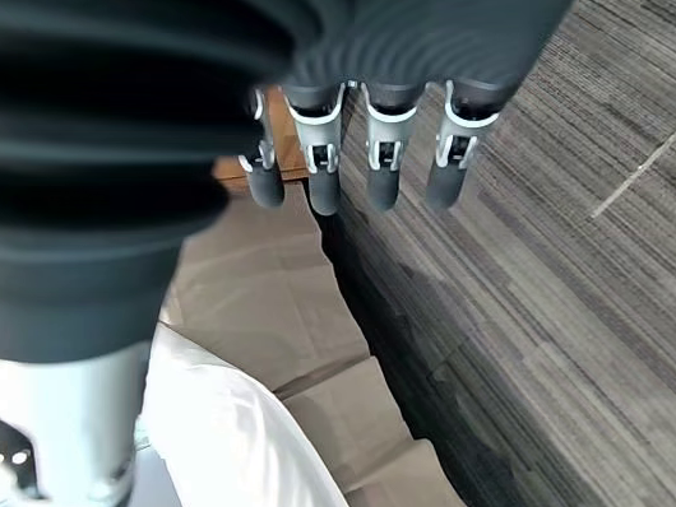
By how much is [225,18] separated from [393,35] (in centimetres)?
3.1

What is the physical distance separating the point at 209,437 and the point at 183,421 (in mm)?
58

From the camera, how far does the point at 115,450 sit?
11.5 cm

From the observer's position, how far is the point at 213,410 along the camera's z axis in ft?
2.142

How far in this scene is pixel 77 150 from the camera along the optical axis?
55 millimetres

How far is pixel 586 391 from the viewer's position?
2.263 feet

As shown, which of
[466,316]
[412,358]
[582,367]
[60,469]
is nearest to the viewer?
[60,469]

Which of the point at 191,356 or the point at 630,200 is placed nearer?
the point at 630,200

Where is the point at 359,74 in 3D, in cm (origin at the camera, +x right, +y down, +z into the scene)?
(0.4, -3.5, 8.1)

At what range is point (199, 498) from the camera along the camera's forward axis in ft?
2.138

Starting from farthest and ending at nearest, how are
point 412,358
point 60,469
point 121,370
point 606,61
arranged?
1. point 412,358
2. point 606,61
3. point 60,469
4. point 121,370

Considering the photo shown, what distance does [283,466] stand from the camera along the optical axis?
1.996 ft

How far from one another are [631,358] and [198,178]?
75.4 centimetres

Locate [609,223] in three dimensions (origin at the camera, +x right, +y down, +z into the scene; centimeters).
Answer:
(40.6, -4.4, 61.3)

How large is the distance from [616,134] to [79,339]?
699 mm

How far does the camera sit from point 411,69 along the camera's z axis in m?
0.081

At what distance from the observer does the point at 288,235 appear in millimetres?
940

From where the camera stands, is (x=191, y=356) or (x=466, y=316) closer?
(x=191, y=356)

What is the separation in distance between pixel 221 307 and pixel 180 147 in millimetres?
772

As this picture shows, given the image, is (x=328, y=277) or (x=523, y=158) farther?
(x=328, y=277)

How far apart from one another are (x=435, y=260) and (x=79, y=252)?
0.853 meters

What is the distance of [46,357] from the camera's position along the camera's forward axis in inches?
3.00

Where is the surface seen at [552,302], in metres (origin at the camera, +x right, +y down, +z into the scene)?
(0.374, 0.086, 0.702)
